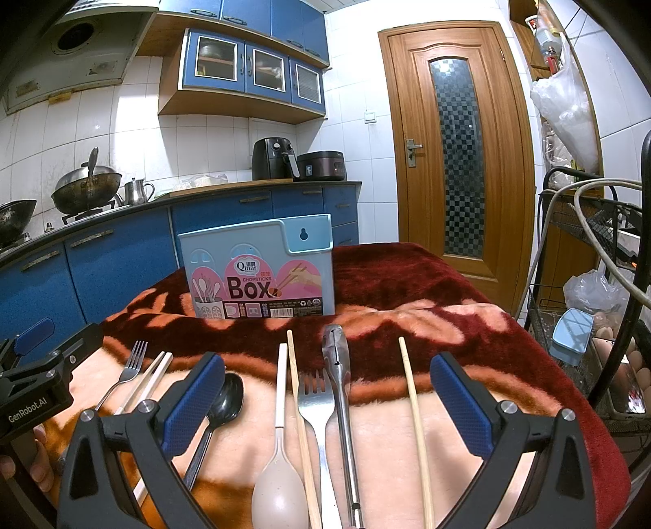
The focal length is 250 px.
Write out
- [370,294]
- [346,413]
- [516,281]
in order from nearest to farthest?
[346,413] → [370,294] → [516,281]

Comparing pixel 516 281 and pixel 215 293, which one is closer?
pixel 215 293

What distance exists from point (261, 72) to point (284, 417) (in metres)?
1.55

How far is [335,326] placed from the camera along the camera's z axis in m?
0.25

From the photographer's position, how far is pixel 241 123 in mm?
1300

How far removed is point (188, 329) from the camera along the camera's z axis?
254mm

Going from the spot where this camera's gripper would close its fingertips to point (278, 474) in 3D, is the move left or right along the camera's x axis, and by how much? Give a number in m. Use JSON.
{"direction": "left", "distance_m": 0.026}

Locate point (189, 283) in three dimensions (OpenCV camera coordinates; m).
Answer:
(-0.175, 0.001, 0.286)

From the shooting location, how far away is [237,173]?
1.38m

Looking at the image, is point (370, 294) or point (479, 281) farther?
point (479, 281)

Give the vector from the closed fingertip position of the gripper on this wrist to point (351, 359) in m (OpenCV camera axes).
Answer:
(0.019, 0.027, 0.069)

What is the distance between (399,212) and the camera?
1.49 m

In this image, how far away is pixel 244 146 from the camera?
1370mm

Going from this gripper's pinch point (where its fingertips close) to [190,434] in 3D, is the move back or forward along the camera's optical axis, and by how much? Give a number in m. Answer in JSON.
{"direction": "back", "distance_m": 0.063}

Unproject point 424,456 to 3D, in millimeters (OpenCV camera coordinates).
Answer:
(53, 95, 104)

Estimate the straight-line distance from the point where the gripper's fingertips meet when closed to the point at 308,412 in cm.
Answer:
4.9

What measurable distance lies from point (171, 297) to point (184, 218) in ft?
1.58

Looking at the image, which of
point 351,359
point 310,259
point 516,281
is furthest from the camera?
point 516,281

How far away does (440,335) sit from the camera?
214 mm

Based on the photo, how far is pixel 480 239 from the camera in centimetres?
126.0

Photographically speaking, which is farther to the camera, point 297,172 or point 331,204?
point 331,204

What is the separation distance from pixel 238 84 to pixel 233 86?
3.8 cm

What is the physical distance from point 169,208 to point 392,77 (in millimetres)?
1500

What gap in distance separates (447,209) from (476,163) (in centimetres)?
34.5

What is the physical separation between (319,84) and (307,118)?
0.948ft

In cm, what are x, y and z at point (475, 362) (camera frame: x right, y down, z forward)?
(12.1, 6.5, 16.9)

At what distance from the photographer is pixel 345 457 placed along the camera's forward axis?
0.11 m
